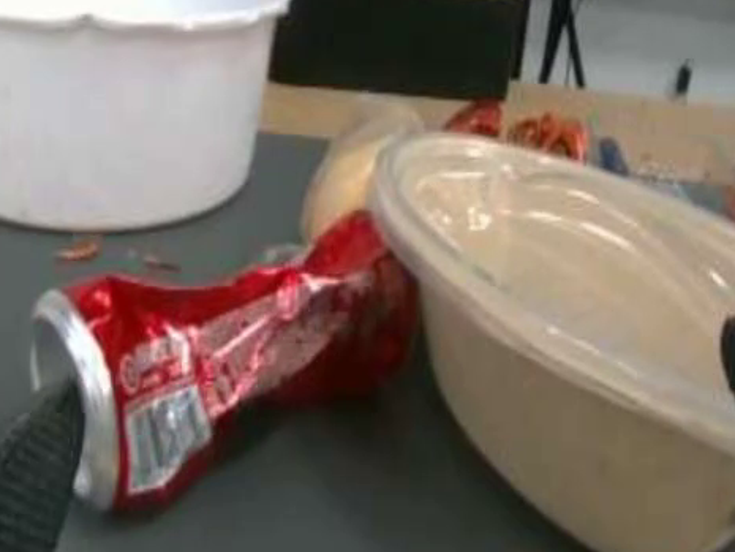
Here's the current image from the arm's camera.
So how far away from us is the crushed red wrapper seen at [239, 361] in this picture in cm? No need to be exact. 26 centimetres.
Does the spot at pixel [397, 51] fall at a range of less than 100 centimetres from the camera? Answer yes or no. Yes.
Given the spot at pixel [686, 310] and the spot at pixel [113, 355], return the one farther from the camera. The spot at pixel [686, 310].
